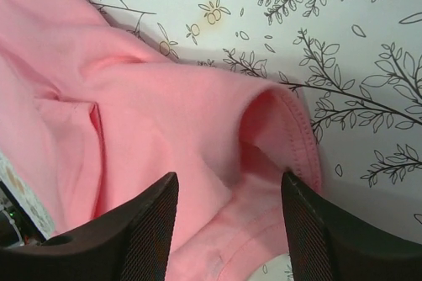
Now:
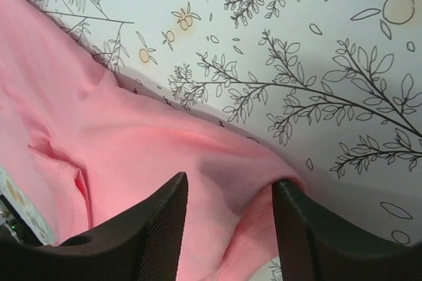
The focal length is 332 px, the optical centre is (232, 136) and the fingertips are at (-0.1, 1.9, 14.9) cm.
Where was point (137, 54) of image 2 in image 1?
[157, 46]
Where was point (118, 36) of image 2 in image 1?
[138, 27]
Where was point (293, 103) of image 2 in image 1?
[326, 107]
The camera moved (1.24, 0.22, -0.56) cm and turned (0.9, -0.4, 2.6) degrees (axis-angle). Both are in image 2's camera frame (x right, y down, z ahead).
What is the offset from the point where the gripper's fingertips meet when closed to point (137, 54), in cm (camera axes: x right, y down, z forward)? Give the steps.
Same point in image 1: (157, 46)
Lens distortion: small
With the camera's turn undone = (157, 46) rotated by (-0.9, 0.4, -2.6) degrees = (156, 55)
Parallax in x = 156 - 137 = 19 px
Pixels from centre = 156 - 232 = -76 px
Depth = (focal length * move right - pixels from centre * move ahead) / parallax = (332 * 1.24 - (-76) * (-0.56)) / 19 = (411.68 - 42.56) / 19 = 369.12 / 19 = 19.4 cm
Right of the camera = (x - centre x) * depth / focal length = (137 - 232) * 19.4 / 332 = -5.6 cm
Down from the camera = (y - centre y) * depth / focal length = (54 - 136) * 19.4 / 332 = -4.8 cm
From the fingertips = (right, down, depth) - fingertips = (-5.6, -4.8, 19.4) - (-0.1, 1.9, 14.9) = (-5.5, -6.7, 4.5) cm
Would the fingertips close on that exact spot? no
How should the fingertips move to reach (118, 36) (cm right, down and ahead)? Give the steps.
Same point in image 1: (138, 27)
Lens distortion: small
With the camera's turn undone = (138, 27) rotated by (-0.9, 0.4, -2.6) degrees = (136, 37)
Parallax in x = 136 - 118 = 18 px
Pixels from centre = 136 - 232 = -96 px
Depth = (focal length * move right - pixels from centre * move ahead) / parallax = (332 * 1.24 - (-96) * (-0.56)) / 18 = (411.68 - 53.76) / 18 = 357.92 / 18 = 19.9 cm
Right of the camera = (x - centre x) * depth / focal length = (118 - 232) * 19.9 / 332 = -6.8 cm
Down from the camera = (y - centre y) * depth / focal length = (36 - 136) * 19.9 / 332 = -6.0 cm
From the fingertips = (right, down, depth) - fingertips = (-6.8, -6.0, 19.9) - (-0.1, 1.9, 14.9) = (-6.7, -7.9, 5.0) cm
Would the fingertips close on that exact spot? no
